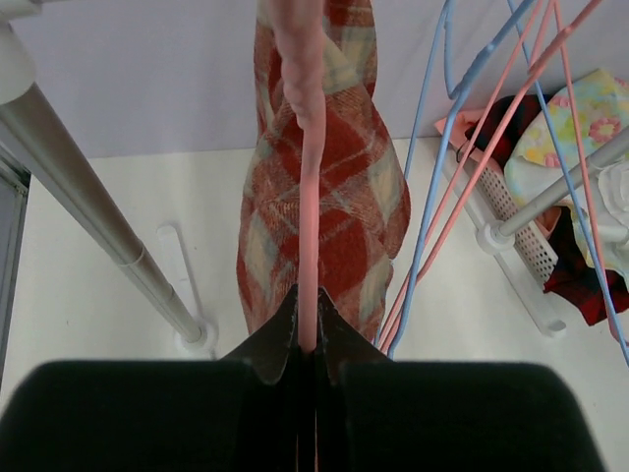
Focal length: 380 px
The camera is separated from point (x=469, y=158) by 70.7 centimetres.
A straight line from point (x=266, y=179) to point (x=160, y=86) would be 41.6 centimetres long.
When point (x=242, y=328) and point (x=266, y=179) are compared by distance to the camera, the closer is point (x=266, y=179).
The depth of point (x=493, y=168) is 63.9 centimetres.
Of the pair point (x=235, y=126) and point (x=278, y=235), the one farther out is point (x=235, y=126).
